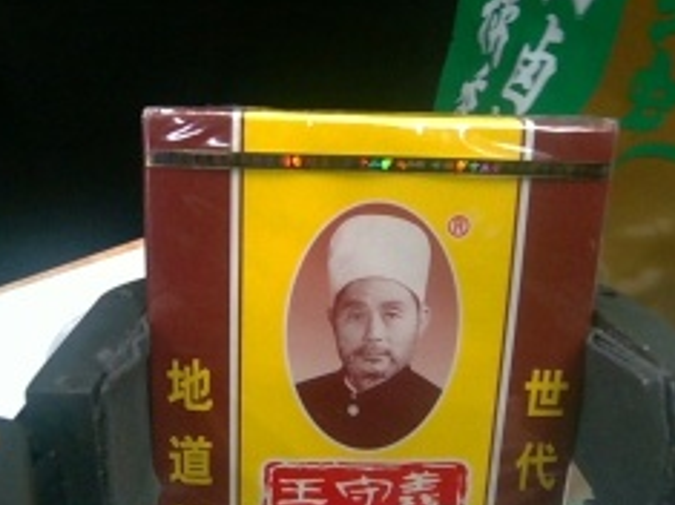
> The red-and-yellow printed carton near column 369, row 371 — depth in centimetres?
8.4
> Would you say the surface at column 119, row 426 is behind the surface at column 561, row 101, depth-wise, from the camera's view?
No
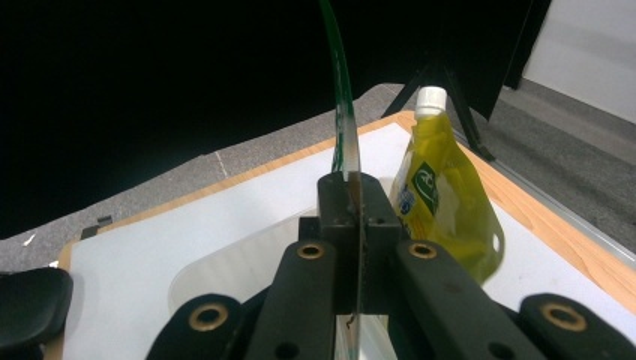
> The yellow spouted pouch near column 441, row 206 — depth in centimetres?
19.5
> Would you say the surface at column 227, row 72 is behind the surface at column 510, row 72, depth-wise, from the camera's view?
No
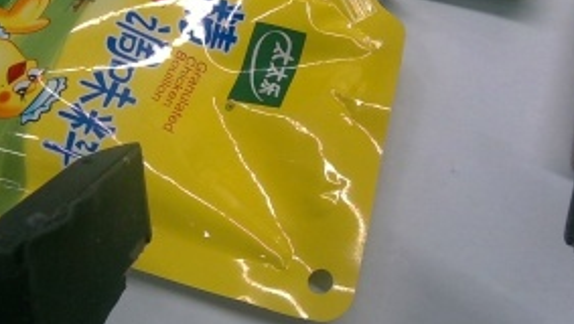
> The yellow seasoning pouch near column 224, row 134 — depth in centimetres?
14.0
